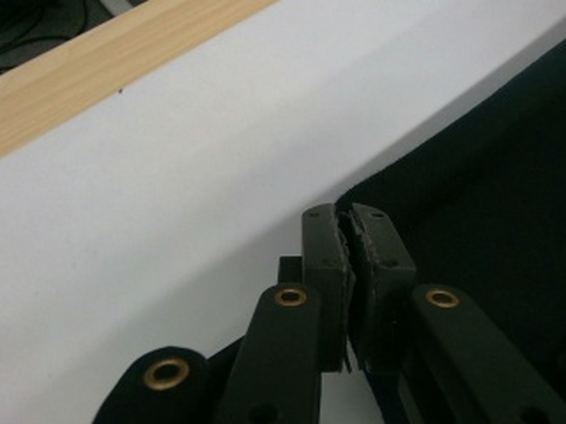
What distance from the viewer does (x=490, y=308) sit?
6.88 inches

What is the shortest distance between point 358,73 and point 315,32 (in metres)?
0.05

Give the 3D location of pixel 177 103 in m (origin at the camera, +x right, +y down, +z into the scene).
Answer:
(-0.067, -0.069, 0.249)

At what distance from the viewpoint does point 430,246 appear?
0.19 metres

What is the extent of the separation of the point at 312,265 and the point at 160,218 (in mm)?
152

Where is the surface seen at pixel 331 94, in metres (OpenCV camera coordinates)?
(0.031, -0.074, 0.241)

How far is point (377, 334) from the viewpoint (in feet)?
0.27

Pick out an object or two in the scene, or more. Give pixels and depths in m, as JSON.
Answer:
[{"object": "black cloth", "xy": [554, 196], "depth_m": 0.194}]

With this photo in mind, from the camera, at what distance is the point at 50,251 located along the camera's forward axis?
0.21 meters

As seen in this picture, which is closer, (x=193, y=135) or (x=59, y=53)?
(x=193, y=135)

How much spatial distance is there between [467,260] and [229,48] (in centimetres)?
20.4

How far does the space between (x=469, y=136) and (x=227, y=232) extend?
0.14 m

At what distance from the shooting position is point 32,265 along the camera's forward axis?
21.1cm

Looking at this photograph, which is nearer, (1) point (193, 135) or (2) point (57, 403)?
(2) point (57, 403)

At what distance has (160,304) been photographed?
0.644ft

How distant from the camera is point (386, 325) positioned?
81mm

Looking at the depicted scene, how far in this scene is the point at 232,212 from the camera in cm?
21.3

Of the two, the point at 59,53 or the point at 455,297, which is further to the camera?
the point at 59,53
